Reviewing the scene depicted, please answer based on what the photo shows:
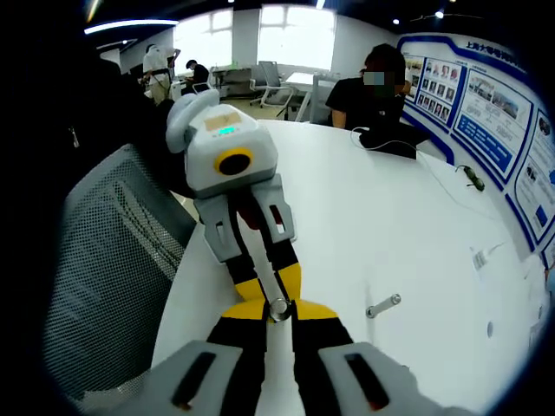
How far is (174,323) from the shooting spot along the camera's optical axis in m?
0.16

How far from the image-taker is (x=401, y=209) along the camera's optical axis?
314mm

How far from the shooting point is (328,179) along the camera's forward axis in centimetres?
35.8

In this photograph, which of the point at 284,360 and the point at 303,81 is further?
the point at 303,81

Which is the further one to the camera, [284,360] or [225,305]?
[225,305]

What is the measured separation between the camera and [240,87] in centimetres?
333.6

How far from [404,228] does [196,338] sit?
1.197ft

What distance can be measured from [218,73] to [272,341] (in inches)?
183.41

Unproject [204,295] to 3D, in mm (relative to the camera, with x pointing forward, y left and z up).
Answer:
(193, 92, -98)

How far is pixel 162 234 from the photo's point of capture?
0.22 m

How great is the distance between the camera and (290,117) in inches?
80.33

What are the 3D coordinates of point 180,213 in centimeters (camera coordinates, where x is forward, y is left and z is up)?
(24.4, 14.8, 0.1)

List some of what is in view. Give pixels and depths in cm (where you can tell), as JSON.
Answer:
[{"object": "ring", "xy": [278, 308]}, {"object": "pin", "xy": [382, 305], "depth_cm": 15.8}]

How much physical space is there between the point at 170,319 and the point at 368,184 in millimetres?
424

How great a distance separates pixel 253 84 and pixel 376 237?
142.25 inches

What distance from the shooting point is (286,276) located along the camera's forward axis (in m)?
0.15

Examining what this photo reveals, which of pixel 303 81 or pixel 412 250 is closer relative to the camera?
pixel 412 250

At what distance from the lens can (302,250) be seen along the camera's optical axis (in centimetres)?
24.5
